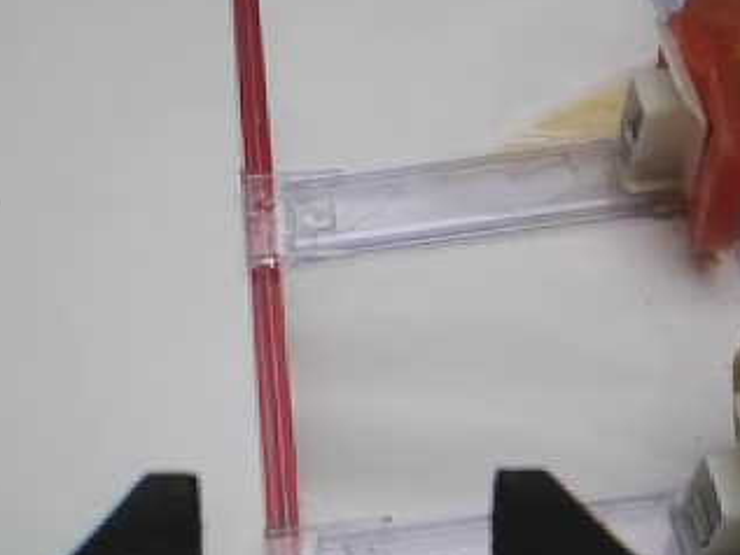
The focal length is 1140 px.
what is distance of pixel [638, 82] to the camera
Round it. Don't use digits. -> thirty-eight centimetres
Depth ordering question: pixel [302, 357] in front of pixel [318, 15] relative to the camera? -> yes
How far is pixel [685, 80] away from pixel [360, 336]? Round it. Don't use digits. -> thirteen centimetres
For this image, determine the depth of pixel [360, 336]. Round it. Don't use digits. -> thirty-eight centimetres
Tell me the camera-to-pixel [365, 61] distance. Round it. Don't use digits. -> forty-five centimetres
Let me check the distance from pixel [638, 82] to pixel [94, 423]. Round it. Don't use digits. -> twenty-one centimetres
